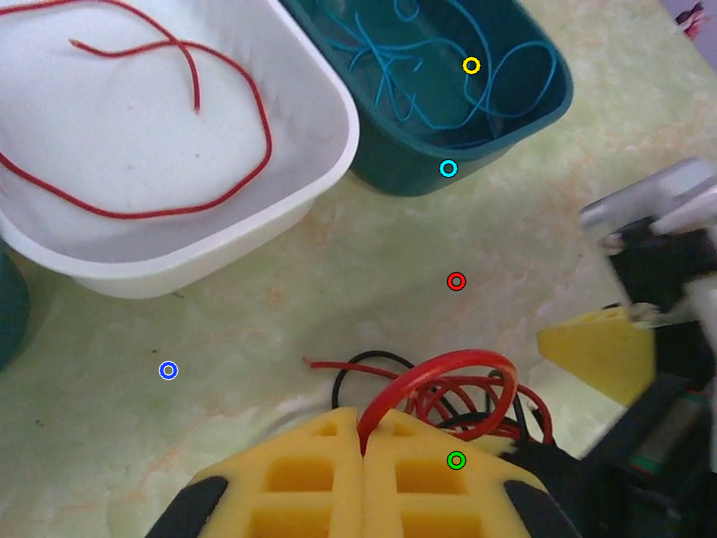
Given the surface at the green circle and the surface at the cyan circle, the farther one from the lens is the surface at the cyan circle.
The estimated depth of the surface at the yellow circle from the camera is 34.2 cm.
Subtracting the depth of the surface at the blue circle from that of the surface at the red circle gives 6.9 cm.
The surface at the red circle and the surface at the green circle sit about 21.7 cm from each other.
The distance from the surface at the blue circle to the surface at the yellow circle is 30.4 cm.
